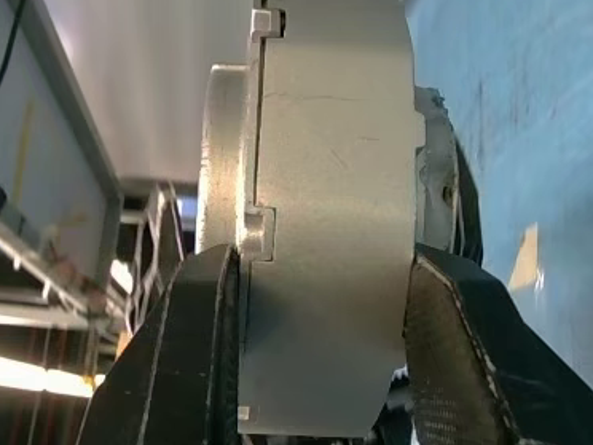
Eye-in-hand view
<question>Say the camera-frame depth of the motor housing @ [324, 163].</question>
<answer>It's 3.8 inches away.</answer>
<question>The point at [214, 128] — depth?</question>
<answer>Roughly 4.3 inches from the viewpoint.</answer>
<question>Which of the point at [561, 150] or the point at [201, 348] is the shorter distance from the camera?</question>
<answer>The point at [201, 348] is closest.</answer>
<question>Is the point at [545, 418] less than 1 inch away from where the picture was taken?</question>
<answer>no</answer>
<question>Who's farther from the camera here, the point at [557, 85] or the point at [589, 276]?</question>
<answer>The point at [557, 85] is more distant.</answer>
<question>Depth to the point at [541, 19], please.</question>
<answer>Around 13.8 inches.</answer>
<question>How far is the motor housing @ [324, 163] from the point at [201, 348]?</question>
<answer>Approximately 1.5 inches.</answer>
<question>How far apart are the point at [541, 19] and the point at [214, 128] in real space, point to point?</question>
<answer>Looks like 11.8 inches.</answer>
